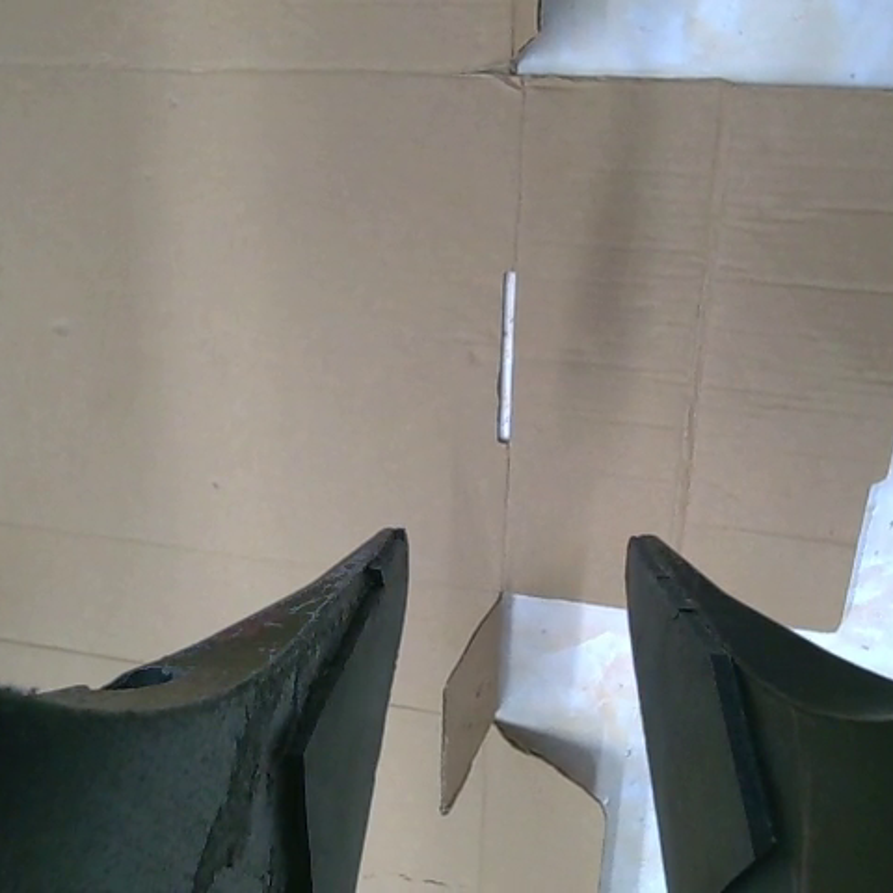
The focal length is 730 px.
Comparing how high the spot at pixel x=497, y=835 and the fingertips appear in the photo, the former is lower.
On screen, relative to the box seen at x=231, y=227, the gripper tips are lower.
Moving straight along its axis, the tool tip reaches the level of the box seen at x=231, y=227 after 145 millimeters.
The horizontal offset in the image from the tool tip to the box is 100 millimeters to the left.
